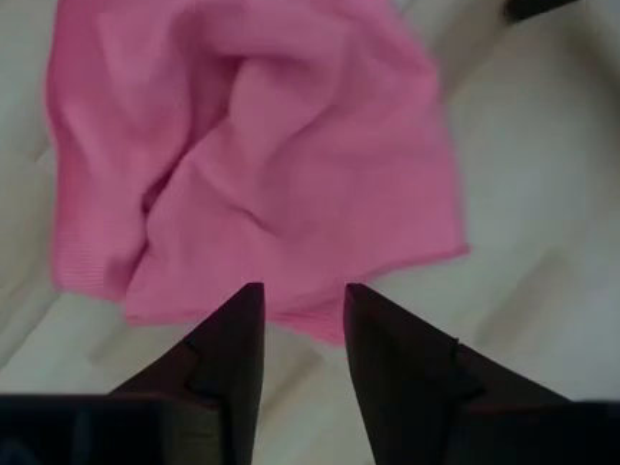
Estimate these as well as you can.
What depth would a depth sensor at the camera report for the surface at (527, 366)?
30.6cm.
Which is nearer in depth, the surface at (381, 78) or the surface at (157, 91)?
The surface at (157, 91).
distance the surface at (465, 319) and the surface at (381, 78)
15.2cm.
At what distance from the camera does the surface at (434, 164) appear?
25.7cm.
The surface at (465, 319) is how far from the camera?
28.9cm.
